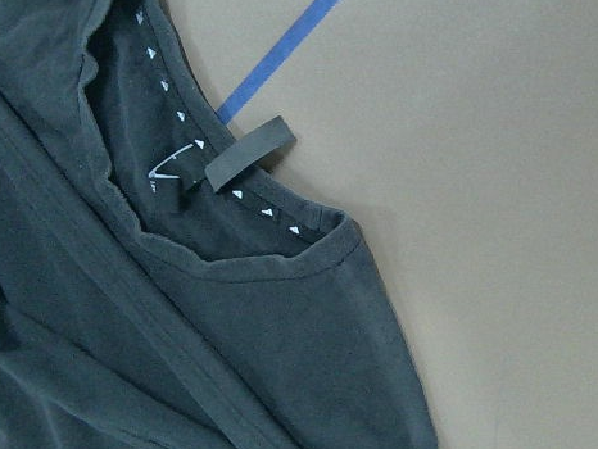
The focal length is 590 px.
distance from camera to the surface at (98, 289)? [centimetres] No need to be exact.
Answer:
39 cm
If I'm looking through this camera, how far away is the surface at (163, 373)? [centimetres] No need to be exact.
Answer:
38 cm
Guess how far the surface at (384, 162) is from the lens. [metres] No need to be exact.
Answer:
0.31 m
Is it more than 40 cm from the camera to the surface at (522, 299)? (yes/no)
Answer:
no
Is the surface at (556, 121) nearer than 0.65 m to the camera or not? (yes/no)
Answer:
yes
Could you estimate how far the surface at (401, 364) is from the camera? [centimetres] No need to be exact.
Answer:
32 cm
